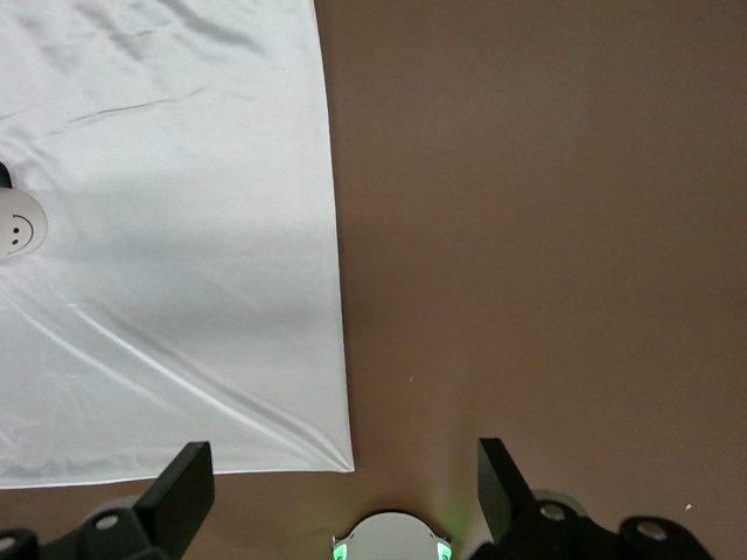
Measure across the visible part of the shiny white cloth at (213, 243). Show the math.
Physical size ≈ 39.5 cm
Endpoints: (44, 243), (335, 243)
Apparent size = 335 − 44 = 291 px
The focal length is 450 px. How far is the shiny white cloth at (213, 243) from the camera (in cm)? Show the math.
Depth = focal length × physical size / apparent size = 450 × 39.5 / 291 = 61.1 cm
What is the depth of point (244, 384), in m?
0.655
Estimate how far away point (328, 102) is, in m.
0.555
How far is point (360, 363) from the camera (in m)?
0.646
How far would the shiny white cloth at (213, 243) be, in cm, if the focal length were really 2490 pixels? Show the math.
Depth = focal length × physical size / apparent size = 2490 × 39.5 / 291 = 338.0 cm
